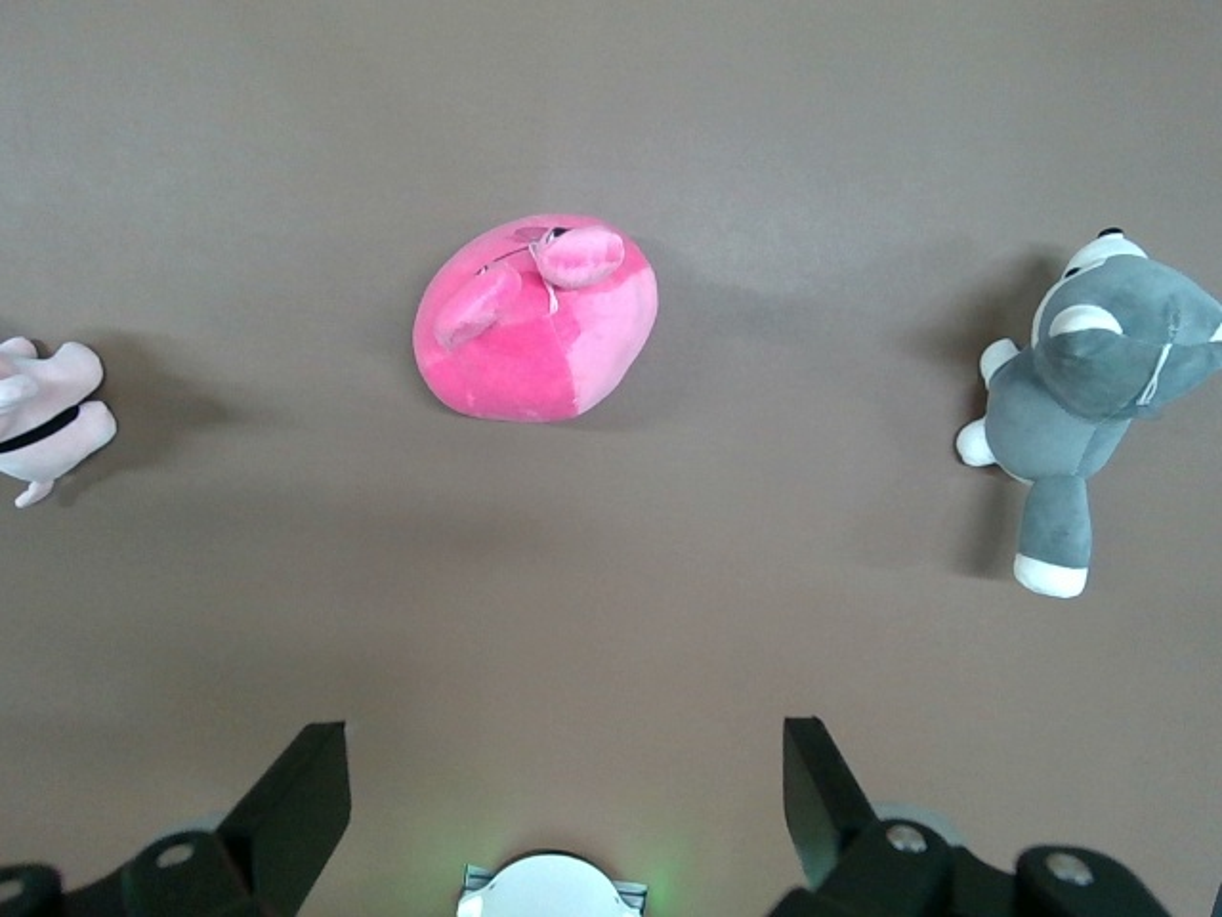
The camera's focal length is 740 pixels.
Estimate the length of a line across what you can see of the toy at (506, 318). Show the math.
Actual size ≈ 16.9 cm
Edges: (417, 318), (653, 318)
Size in pixels = 653 - 417 = 236 px
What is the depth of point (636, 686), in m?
0.70
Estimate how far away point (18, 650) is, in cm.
68.4
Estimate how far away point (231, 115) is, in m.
0.60
